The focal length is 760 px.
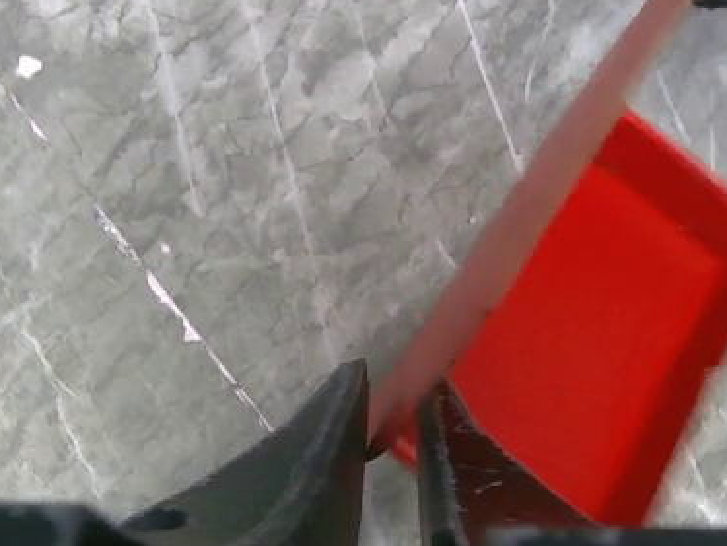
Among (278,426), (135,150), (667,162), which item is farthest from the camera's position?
(667,162)

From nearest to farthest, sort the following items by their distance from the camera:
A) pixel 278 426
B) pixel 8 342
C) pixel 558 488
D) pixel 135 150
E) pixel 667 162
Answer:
pixel 558 488 → pixel 278 426 → pixel 8 342 → pixel 135 150 → pixel 667 162

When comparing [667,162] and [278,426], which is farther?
[667,162]

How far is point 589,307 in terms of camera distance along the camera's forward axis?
0.816ft

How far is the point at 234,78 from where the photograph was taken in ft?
0.760

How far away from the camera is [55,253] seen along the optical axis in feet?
0.672

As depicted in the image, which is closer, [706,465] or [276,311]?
[276,311]

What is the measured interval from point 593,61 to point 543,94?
0.093 ft

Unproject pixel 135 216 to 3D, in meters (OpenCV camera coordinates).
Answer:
(-0.062, -0.015, 0.213)

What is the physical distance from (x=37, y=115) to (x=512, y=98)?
149 mm

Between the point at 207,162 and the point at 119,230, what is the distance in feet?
0.103

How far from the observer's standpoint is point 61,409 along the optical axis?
197 mm

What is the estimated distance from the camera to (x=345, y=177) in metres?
0.235

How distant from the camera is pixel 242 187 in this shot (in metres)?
0.225

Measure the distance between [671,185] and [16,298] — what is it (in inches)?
7.96

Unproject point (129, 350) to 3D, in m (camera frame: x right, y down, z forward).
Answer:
(-0.061, 0.021, 0.205)

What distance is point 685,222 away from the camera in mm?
261

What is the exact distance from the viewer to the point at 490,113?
0.844 feet

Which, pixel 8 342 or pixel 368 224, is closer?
pixel 8 342

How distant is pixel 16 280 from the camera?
0.658 ft

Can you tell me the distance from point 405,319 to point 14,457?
110 mm

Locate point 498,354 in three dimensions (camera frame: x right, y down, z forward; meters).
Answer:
(0.042, 0.026, 0.235)
